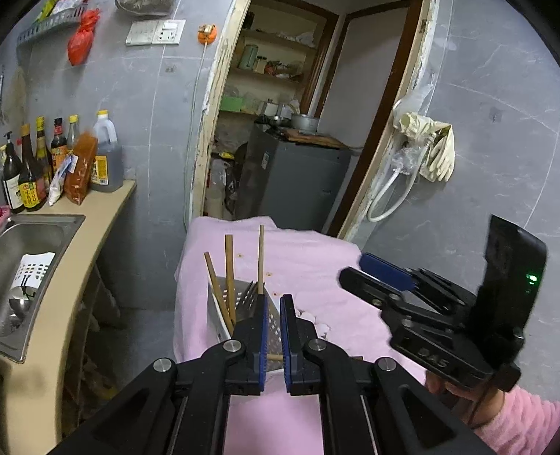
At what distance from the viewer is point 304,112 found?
1.804 meters

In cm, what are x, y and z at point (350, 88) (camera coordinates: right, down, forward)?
(49.5, -98.4, 132.6)

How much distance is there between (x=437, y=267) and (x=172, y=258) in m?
1.076

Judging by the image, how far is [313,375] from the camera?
0.213 feet

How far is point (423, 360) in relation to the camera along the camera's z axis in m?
0.097

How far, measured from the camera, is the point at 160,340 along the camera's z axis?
36.12 inches

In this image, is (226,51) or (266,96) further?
(266,96)

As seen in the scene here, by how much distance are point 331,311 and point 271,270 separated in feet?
0.510

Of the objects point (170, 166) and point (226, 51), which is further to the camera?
point (170, 166)

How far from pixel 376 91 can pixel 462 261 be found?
103.5 cm

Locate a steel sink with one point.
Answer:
(24, 267)

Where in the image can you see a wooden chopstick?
[275,357]

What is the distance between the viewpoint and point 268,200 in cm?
126.5

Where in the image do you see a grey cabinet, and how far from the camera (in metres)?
(288, 179), 1.223 metres

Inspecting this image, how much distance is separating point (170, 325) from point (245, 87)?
1.882 m

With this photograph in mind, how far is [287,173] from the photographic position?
1199 millimetres

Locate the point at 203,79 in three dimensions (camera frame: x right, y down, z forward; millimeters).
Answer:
(-222, -448, 544)

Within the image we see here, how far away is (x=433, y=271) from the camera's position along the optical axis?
0.727 m

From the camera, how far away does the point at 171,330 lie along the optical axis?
98.3cm

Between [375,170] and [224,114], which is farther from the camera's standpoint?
[224,114]
